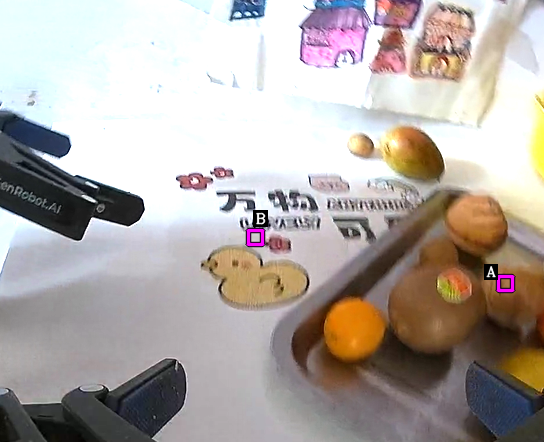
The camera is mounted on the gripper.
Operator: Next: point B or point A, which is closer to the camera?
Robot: Looks like point A.
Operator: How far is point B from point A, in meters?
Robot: Straight line: 0.183 m.
